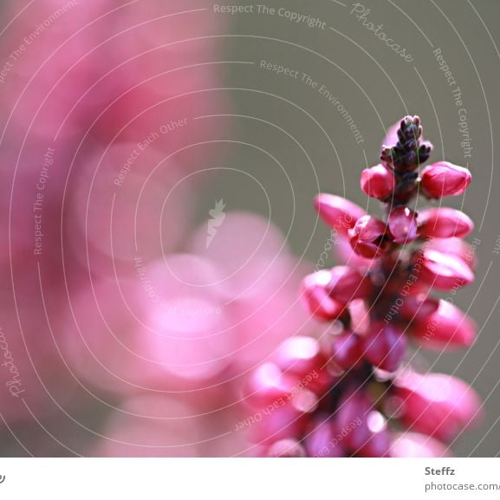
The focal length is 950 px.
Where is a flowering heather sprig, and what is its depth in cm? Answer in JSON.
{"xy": [376, 324], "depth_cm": 7.2}
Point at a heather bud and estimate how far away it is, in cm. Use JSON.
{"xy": [437, 404], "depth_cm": 7.3}
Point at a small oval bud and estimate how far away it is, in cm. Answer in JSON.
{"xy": [337, 211], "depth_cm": 7.4}
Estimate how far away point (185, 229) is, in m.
0.099
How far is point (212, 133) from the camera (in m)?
0.100
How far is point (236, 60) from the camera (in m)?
0.110
